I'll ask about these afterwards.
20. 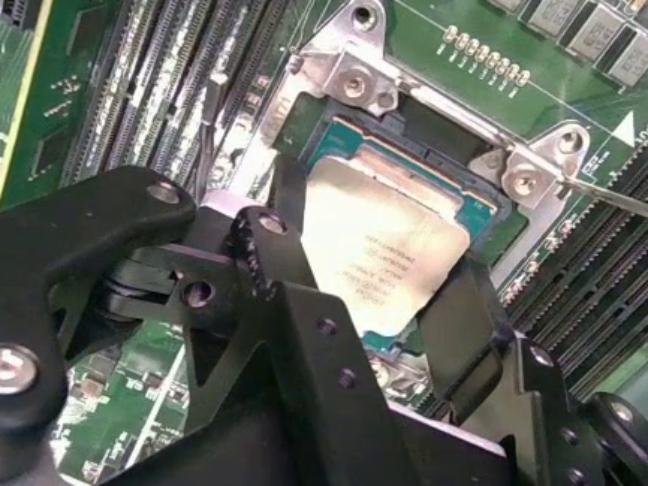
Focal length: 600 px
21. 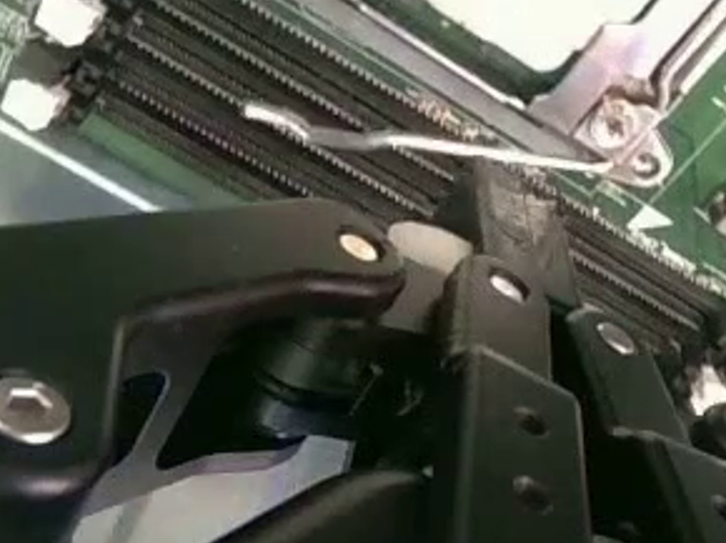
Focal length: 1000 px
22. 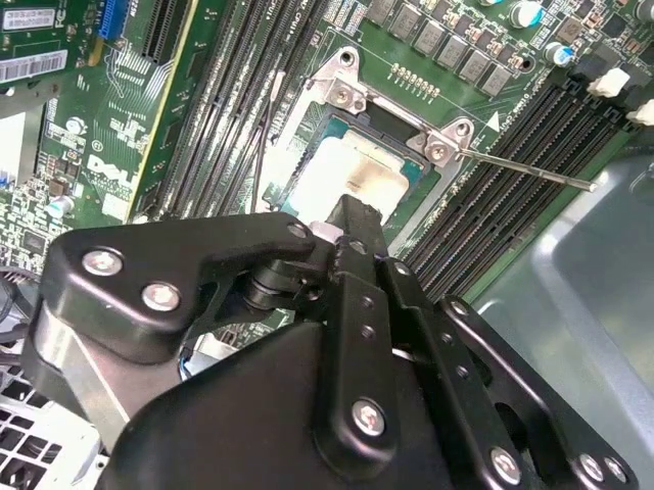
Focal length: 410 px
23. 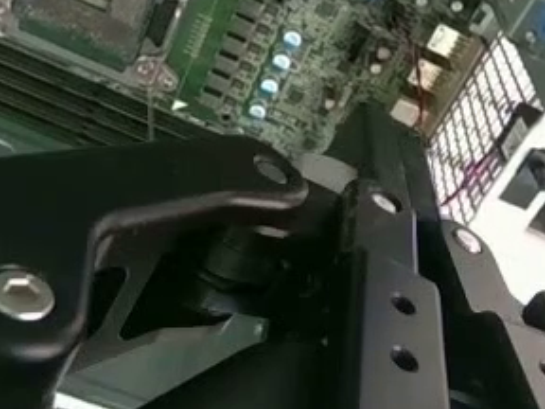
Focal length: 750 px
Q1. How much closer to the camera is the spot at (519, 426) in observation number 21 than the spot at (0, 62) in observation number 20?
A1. 5.2 centimetres

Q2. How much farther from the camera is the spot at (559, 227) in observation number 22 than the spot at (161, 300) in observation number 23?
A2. 7.7 centimetres

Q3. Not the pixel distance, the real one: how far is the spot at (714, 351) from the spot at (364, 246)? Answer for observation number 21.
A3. 11.6 centimetres

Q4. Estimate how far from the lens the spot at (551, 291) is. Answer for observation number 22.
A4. 17.5 centimetres

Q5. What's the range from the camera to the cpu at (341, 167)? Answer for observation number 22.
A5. 17.6 centimetres

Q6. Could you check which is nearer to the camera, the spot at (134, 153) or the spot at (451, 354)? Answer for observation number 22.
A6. the spot at (451, 354)

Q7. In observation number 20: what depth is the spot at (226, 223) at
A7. 12.1 centimetres

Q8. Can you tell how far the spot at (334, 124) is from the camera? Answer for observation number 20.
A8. 13.7 centimetres

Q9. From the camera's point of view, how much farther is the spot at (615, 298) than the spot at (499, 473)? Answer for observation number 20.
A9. 6.9 centimetres

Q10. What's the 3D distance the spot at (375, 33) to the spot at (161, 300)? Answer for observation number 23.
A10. 25.9 centimetres

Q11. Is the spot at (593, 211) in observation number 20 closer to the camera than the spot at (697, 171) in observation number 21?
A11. yes

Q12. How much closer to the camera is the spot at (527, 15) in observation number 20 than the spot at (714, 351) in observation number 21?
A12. 7.9 centimetres

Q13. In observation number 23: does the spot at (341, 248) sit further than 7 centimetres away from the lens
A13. yes

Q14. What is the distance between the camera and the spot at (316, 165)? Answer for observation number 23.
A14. 13.8 centimetres

